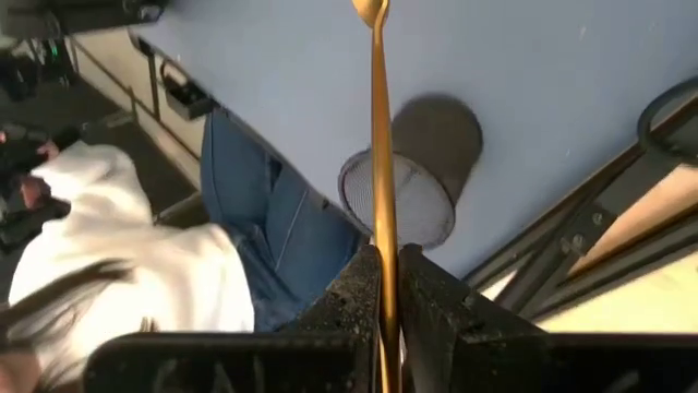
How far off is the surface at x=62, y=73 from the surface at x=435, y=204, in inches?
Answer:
about 33.4 in
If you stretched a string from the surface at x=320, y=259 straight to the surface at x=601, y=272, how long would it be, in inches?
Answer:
about 19.7 in
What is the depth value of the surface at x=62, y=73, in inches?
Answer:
about 28.2 in
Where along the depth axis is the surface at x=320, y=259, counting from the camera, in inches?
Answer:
about 27.2 in
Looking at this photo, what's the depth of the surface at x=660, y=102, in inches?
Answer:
about 8.0 in
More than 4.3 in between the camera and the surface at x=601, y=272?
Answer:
yes
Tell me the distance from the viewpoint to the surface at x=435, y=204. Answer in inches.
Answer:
about 9.6 in
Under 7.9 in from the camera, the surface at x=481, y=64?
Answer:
no
